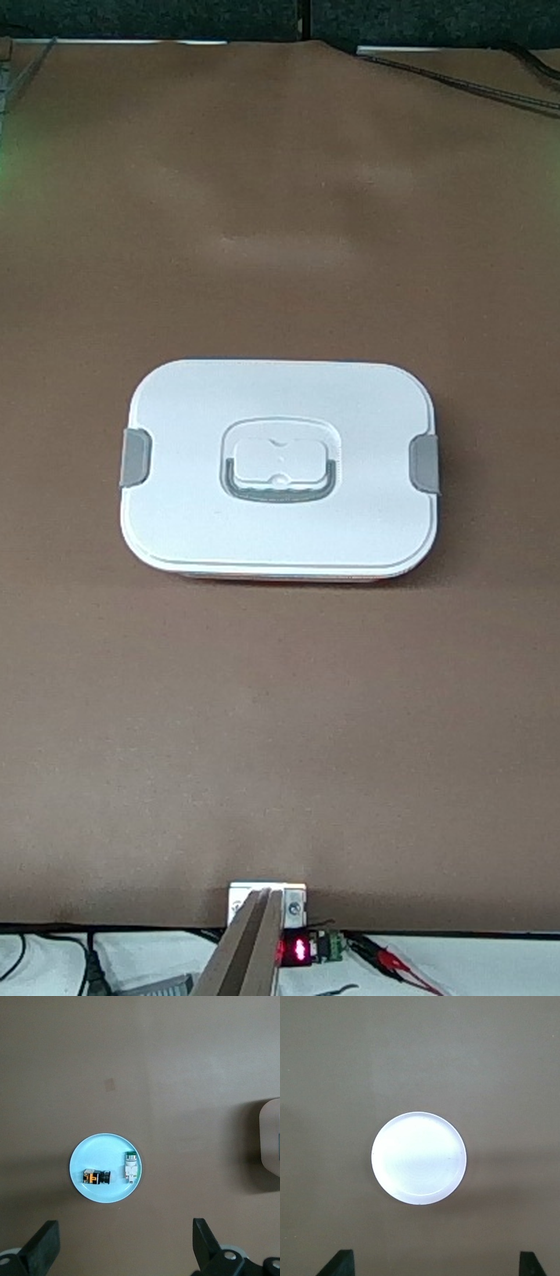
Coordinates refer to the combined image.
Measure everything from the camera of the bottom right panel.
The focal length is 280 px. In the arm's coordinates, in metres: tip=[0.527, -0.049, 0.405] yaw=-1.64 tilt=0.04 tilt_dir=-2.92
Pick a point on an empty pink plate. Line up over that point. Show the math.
Empty pink plate: at (420, 1158)
Going straight down, the gripper lands at: (449, 1155)
Offset right in the picture: about -0.059 m
Offset up in the picture: about -0.005 m
Picture right, in the arm's axes = (cos(yaw), sin(yaw)) = (cos(-1.64), sin(-1.64)) = (-0.069, -0.998)
Picture up, in the arm's axes = (-sin(yaw), cos(yaw)) = (0.998, -0.069)
Move = offset right * picture right + offset up * picture up = -0.059 * (-0.069, -0.998) + (-0.005) * (0.998, -0.069) = (-0.001, 0.059) m
Target = tip + move = (0.527, -0.049) + (-0.001, 0.059) = (0.526, 0.010) m
Length of the move = sqrt((-0.001)^2 + 0.059^2) = 0.059 m
Lined up to begin with (within 0.02 m)? 0.059 >= 0.02, so no
